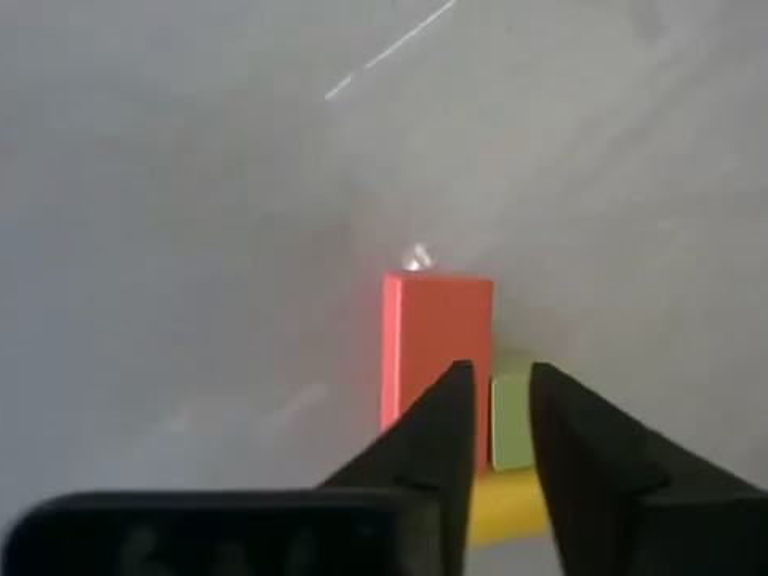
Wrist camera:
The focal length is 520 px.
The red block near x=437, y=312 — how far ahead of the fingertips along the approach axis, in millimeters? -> approximately 44 mm
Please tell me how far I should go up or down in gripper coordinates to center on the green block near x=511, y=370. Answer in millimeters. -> down 25 mm
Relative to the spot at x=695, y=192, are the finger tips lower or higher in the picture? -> lower
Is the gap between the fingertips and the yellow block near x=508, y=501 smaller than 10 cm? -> yes
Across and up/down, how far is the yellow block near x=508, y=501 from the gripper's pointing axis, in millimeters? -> right 6 mm, down 65 mm
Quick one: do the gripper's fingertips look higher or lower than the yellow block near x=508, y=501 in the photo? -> higher
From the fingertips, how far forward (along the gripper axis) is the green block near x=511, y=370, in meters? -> approximately 0.051 m
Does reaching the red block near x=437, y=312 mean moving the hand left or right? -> left
